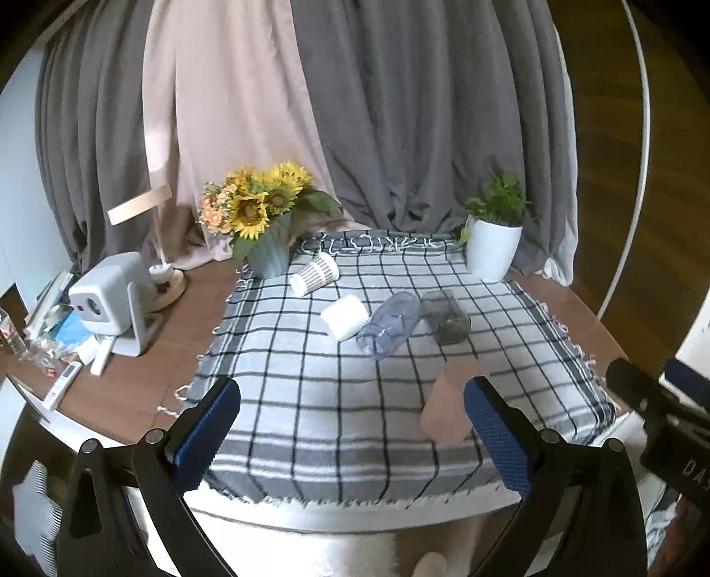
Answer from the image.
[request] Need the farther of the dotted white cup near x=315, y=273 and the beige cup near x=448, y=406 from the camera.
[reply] The dotted white cup.
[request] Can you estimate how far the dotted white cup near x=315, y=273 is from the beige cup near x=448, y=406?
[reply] 0.395 meters.
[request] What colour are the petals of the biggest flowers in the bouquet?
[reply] Bright yellow
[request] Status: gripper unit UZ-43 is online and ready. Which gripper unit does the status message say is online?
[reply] The status message says gripper unit UZ-43 is online.
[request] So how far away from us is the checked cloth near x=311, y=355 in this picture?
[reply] 0.445 meters.
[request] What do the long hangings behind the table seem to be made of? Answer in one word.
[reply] Fabric
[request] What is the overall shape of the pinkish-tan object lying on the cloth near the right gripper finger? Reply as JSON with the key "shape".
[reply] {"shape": "cylindrical"}
